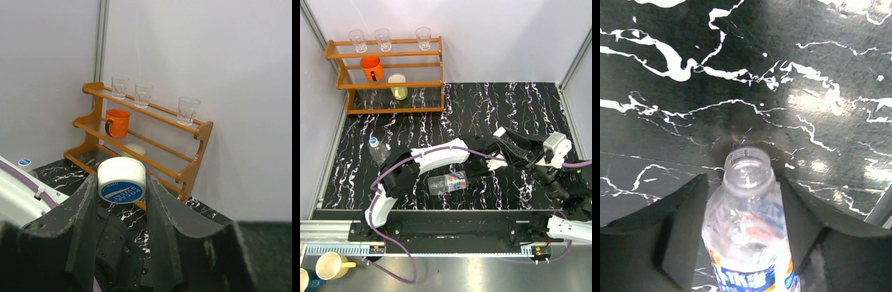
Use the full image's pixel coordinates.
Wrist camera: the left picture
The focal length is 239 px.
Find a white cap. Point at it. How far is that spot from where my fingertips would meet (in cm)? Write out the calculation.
Where the fingertips would meet: at (123, 179), depth ~ 14.9 cm
White cap: at (122, 173), depth ~ 13.0 cm
Ahead = object depth - fingertip depth = 13.0 - 14.9 = -1.9 cm
Right of the fingertips ~ 0.0 cm
Down from the fingertips ~ -0.6 cm
Distance = sqrt(ahead**2 + right**2 + down**2) = sqrt((-1.9)**2 + 0.0**2 + (-0.6)**2) = 2.0 cm
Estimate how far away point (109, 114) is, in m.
0.874
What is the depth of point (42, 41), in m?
0.794
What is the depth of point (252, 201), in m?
0.736
